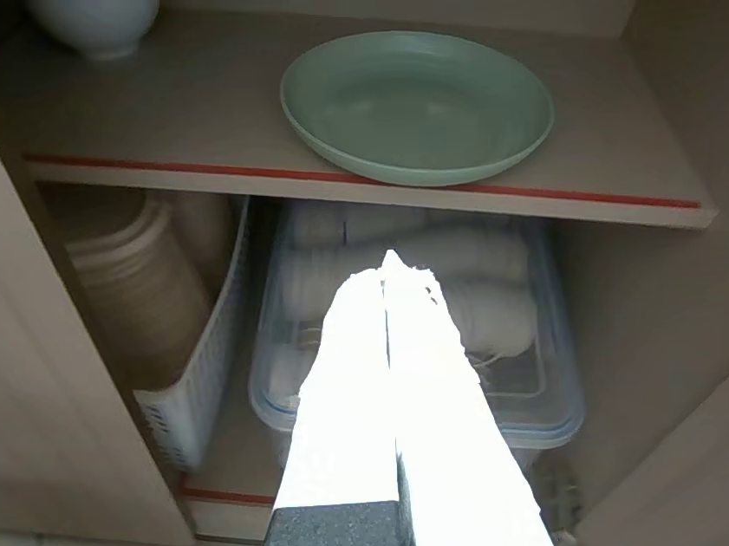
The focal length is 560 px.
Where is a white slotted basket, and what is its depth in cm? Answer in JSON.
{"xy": [179, 408], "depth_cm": 56.0}
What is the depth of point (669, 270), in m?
0.423
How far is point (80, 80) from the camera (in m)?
0.454
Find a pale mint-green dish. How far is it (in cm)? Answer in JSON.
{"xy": [422, 109], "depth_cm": 43.6}
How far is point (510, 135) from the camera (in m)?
0.407
